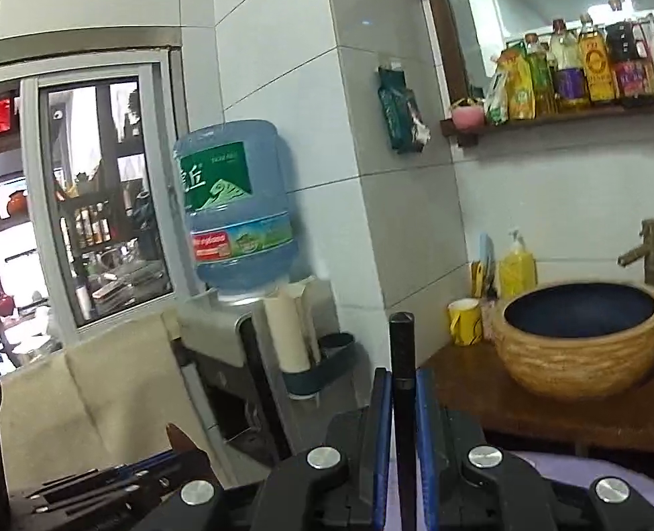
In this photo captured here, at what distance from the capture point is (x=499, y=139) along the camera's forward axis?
100.4cm

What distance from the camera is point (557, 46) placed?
0.753 m

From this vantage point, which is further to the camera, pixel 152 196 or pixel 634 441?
pixel 152 196

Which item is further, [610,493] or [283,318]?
[283,318]

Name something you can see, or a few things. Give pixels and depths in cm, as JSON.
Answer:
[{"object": "single black chopstick", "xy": [405, 450], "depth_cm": 11.5}]

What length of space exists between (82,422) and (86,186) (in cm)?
61.2

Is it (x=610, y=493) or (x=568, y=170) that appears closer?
(x=610, y=493)

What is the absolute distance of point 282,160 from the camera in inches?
39.96

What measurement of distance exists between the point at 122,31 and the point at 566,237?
1.355 m

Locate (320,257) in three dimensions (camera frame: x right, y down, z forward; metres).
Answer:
(-0.015, -0.020, 1.014)

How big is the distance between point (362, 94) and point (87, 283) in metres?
0.862

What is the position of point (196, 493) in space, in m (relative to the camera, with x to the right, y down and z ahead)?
(-0.028, 0.044, 0.070)

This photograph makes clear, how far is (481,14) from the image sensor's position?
36.55 inches

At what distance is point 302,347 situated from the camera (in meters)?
0.833

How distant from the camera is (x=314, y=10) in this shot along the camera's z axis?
2.726 feet

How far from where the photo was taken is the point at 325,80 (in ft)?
2.826

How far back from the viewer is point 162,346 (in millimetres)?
1046

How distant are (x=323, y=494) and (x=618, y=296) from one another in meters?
0.951
